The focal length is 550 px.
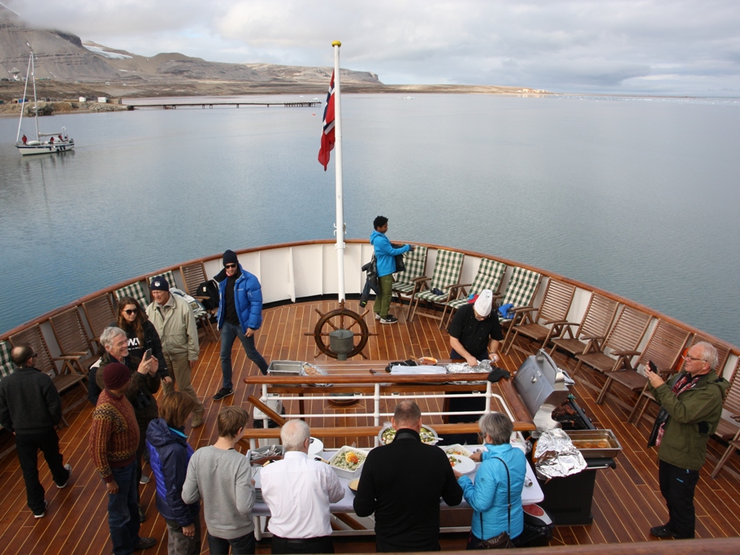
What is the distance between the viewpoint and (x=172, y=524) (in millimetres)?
2944

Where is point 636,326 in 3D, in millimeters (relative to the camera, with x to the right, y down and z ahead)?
(2907, 534, 6044)

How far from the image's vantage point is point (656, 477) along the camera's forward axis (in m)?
4.58

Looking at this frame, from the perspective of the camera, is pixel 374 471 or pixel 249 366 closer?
pixel 374 471

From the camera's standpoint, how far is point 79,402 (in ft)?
18.1

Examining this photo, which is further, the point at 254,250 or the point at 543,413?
the point at 254,250

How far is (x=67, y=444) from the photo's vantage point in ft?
15.9

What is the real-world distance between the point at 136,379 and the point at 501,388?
2562 millimetres

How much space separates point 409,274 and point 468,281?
847mm

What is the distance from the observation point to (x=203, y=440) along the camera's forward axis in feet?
16.1

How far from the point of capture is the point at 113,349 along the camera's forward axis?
11.7 feet

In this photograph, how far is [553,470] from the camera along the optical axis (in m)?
3.44

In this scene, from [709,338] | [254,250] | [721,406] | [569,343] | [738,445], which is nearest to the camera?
[721,406]

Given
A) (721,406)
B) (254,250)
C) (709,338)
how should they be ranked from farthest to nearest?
1. (254,250)
2. (709,338)
3. (721,406)

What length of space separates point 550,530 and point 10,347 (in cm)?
493

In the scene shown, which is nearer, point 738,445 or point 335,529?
point 335,529

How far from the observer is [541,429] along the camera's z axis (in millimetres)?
3697

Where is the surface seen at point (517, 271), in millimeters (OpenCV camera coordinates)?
(1951, -74, 7268)

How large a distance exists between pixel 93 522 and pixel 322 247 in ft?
16.4

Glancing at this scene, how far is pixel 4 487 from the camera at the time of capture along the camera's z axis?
4.26m

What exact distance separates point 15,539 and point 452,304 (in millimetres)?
5354

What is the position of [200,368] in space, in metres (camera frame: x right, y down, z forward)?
(-1.99, 1.07, 6.35)

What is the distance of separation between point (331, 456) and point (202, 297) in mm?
3799
